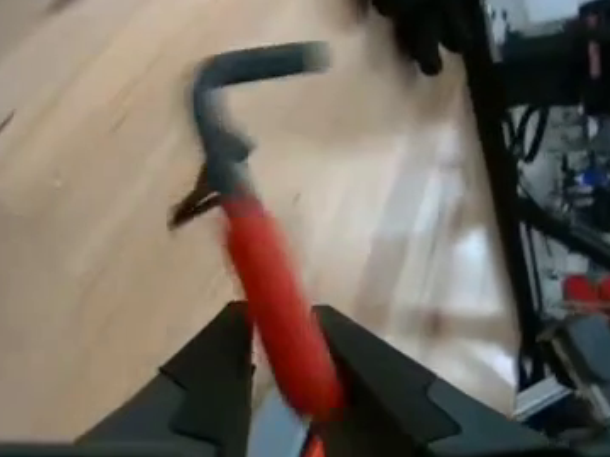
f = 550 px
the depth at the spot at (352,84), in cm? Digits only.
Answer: 27
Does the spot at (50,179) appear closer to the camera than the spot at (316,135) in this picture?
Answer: yes
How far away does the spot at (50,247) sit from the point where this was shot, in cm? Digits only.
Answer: 12
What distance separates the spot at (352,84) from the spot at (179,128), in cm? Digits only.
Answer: 13
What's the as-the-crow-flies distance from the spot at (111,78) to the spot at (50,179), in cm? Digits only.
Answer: 3
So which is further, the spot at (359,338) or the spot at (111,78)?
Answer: spot at (111,78)
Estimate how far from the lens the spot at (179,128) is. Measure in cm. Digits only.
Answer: 16
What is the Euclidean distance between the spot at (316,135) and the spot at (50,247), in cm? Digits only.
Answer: 14
